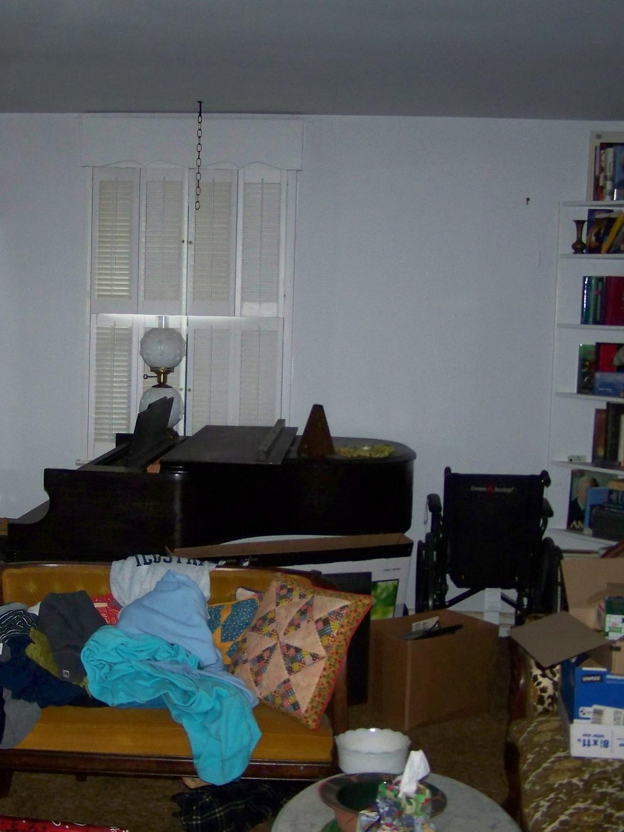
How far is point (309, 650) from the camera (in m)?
3.275
